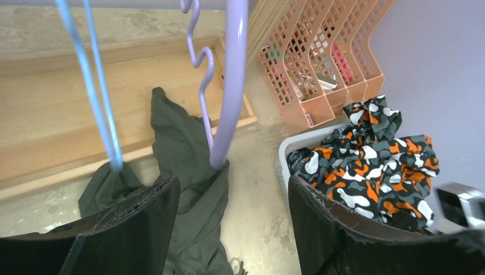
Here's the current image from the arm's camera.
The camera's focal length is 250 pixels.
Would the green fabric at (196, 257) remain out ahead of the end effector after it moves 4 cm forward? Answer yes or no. Yes
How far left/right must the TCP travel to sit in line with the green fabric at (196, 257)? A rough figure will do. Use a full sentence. The left-right offset of the green fabric at (196, 257) with respect to the end effector is 8 cm left.
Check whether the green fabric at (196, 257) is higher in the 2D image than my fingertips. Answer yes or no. No.
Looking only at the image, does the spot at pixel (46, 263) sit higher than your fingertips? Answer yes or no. No.
